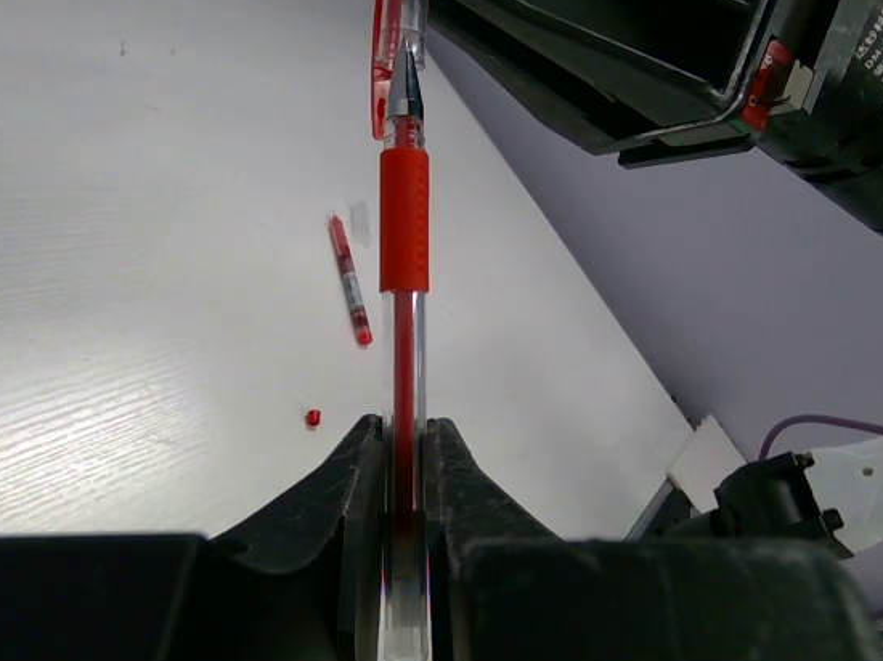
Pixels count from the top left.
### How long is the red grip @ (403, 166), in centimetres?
I'd put the red grip @ (403, 166) at 2.9 centimeters.

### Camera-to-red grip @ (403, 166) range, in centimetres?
Maybe 12.7 centimeters.

